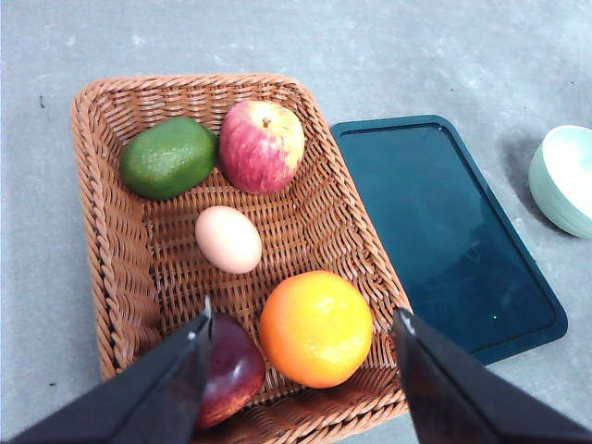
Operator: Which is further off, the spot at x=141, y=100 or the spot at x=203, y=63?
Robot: spot at x=203, y=63
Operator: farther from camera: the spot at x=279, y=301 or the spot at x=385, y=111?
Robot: spot at x=385, y=111
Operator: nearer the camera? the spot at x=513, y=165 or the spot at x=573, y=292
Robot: spot at x=573, y=292
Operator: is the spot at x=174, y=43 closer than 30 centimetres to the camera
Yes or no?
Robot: No
